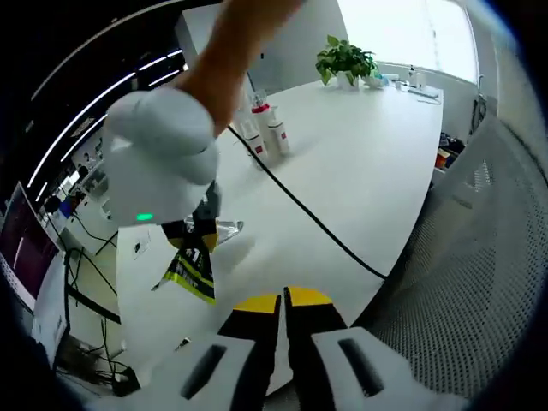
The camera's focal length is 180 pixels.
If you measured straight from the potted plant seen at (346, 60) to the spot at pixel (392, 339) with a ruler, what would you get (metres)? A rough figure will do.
Somewhere around 1.15 m.

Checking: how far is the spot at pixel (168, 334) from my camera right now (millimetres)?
About 177 mm.

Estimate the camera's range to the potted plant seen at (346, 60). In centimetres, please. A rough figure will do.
I'd estimate 71 cm.

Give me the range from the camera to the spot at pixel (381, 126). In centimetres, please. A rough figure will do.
It's roughly 44 cm from the lens.

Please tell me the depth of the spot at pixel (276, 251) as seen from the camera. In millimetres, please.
It's roughly 247 mm from the lens.

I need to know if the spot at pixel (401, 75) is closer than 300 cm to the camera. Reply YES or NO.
YES

